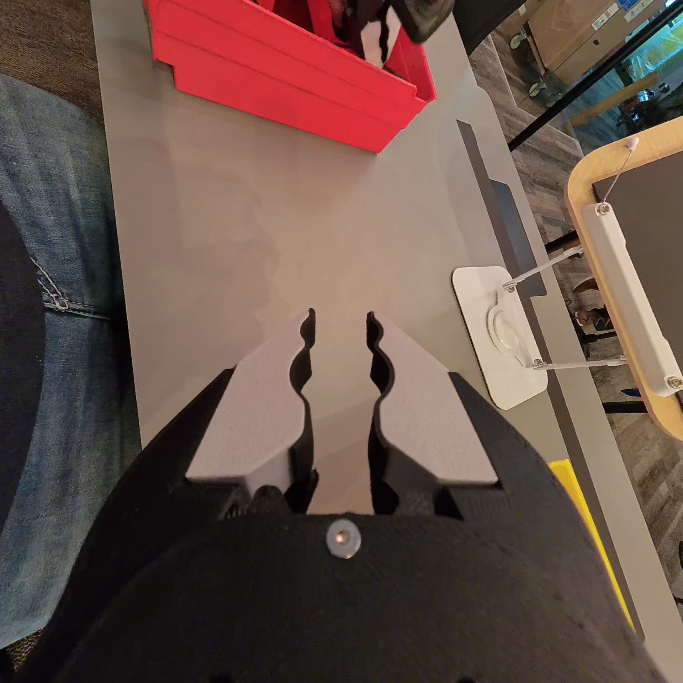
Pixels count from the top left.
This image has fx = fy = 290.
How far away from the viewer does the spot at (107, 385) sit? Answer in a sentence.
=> The camera is separated from the spot at (107, 385) by 250 millimeters.
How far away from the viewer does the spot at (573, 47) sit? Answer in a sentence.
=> The camera is separated from the spot at (573, 47) by 2546 millimeters.
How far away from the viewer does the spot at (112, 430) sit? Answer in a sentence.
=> The camera is separated from the spot at (112, 430) by 242 millimeters.
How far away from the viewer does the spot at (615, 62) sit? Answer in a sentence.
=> The camera is separated from the spot at (615, 62) by 1243 millimeters.
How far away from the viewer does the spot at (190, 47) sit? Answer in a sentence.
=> The camera is separated from the spot at (190, 47) by 259 millimeters.
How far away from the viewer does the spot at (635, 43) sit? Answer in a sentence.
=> The camera is separated from the spot at (635, 43) by 1180 millimeters.
